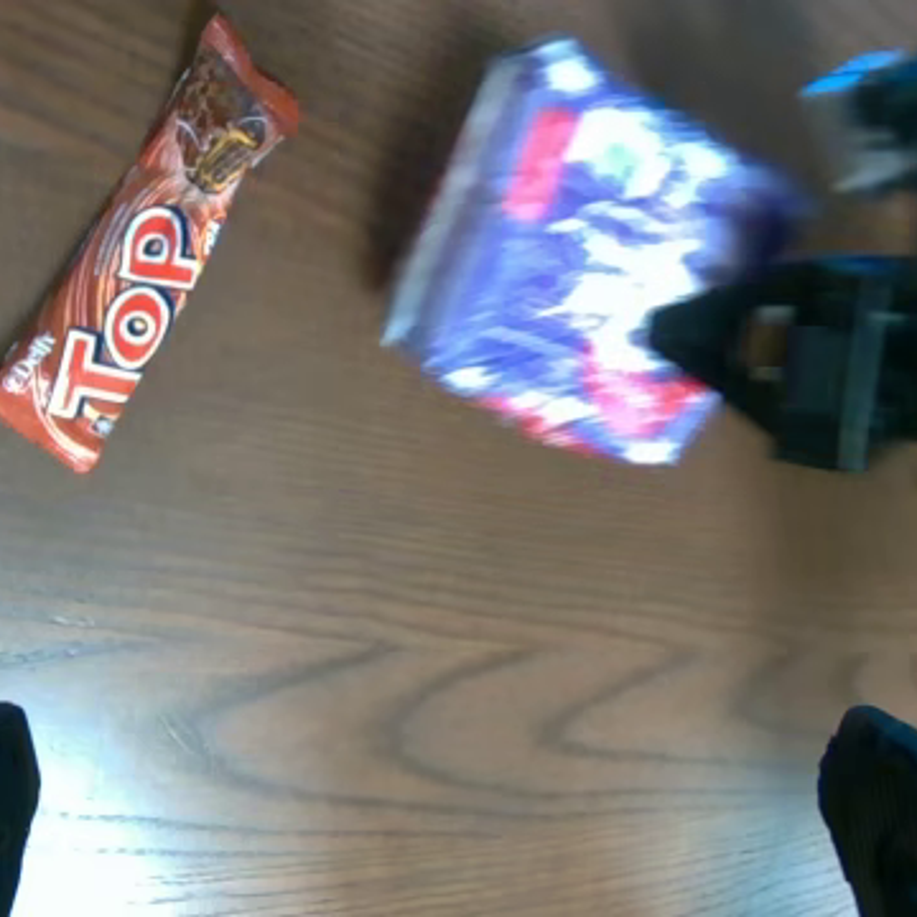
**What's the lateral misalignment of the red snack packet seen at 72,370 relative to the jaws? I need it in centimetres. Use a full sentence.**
The arm's lateral step to align the jaws with the red snack packet seen at 72,370 is 13.0 cm left.

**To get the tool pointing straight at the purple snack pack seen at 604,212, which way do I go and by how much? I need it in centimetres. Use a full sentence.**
To line the gripper up with the purple snack pack seen at 604,212, it should move 6.7 cm right and 1.9 cm up.

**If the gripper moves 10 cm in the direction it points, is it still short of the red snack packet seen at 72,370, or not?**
yes

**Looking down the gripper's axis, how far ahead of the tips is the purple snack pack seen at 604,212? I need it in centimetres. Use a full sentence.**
The axial distance from the jaws to the purple snack pack seen at 604,212 is 24.9 cm.

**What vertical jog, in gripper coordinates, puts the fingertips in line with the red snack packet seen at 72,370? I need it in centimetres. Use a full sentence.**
For the arm to point straight at the red snack packet seen at 72,370, its up/down shift in the gripper frame is 3.2 cm down.

